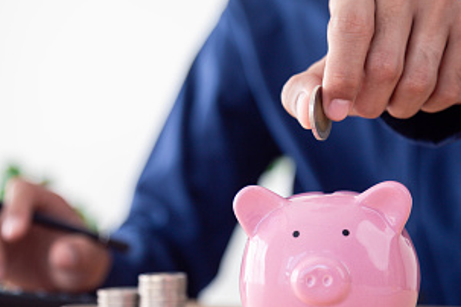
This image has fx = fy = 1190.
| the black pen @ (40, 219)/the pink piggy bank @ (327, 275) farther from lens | The black pen. |
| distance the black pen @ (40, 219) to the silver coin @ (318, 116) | 35 cm. |
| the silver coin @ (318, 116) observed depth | 57 cm. |
